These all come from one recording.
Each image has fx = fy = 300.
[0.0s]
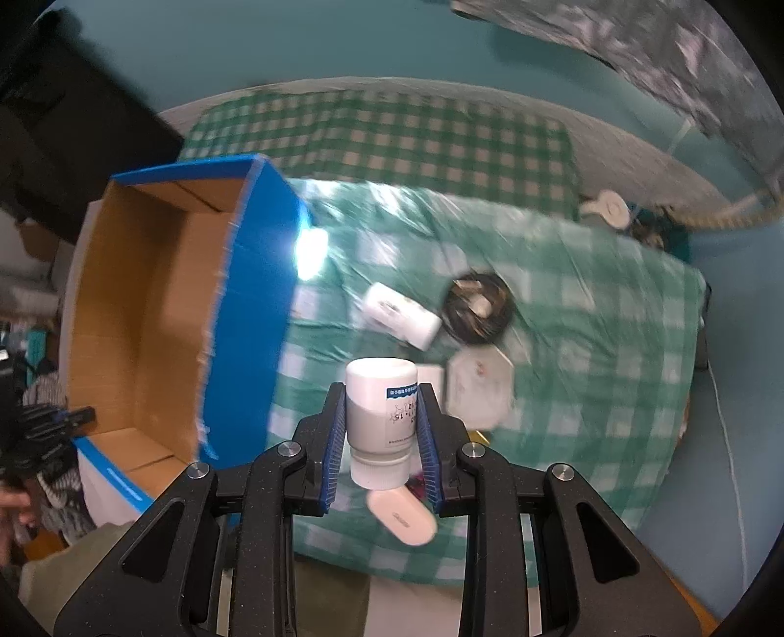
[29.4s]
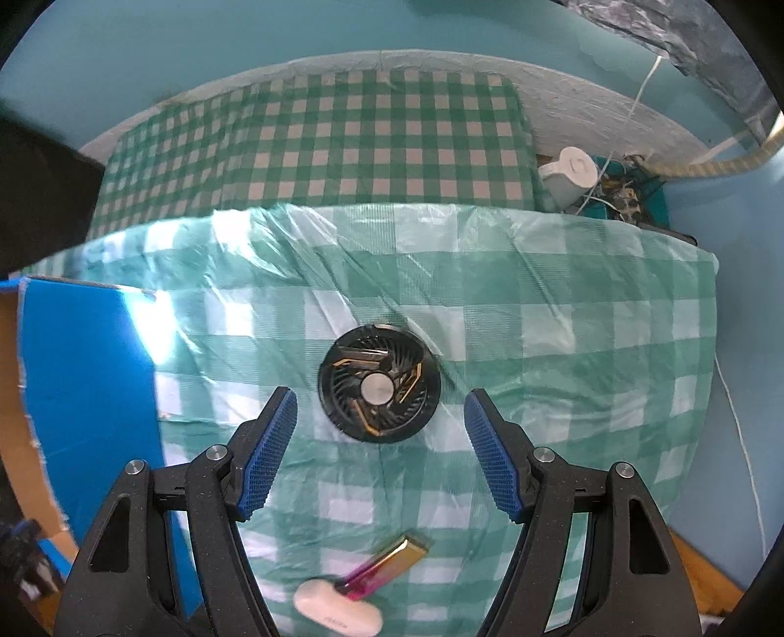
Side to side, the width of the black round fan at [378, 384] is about 57mm.
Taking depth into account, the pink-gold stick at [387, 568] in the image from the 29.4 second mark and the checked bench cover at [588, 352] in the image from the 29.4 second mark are 191mm apart.
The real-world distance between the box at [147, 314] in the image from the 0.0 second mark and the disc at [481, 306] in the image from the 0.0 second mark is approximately 382mm.
